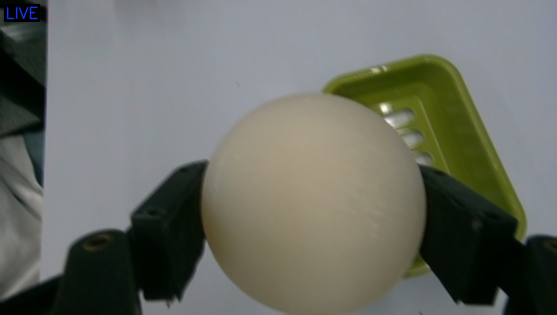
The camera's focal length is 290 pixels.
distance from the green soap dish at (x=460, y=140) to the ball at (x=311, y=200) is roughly 0.157 m
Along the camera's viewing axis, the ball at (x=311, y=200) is 0.073 m out.
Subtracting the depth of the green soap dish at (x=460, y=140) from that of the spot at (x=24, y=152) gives 0.174 m.
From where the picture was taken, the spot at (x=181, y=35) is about 0.258 m away.
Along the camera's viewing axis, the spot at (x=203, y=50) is 0.251 m out.
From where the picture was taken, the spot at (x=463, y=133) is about 0.181 m away.
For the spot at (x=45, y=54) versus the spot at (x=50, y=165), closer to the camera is the spot at (x=50, y=165).
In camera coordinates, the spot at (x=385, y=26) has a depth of 0.237 m.
